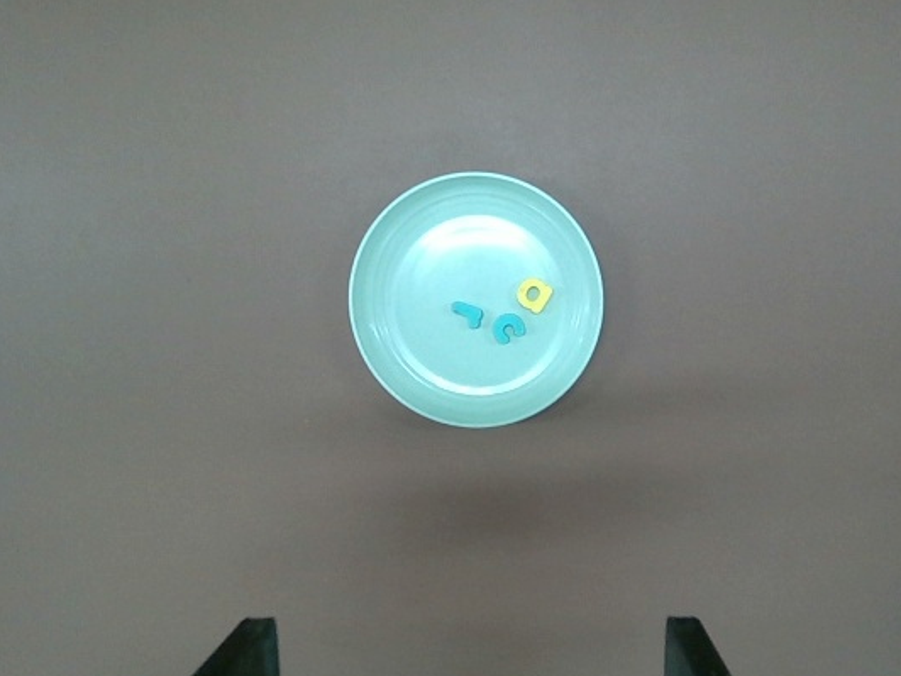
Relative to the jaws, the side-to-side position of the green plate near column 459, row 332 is 3.5 cm left.
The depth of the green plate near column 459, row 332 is 53.2 cm.
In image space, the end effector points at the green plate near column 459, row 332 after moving up.
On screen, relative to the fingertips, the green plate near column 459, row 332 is higher.
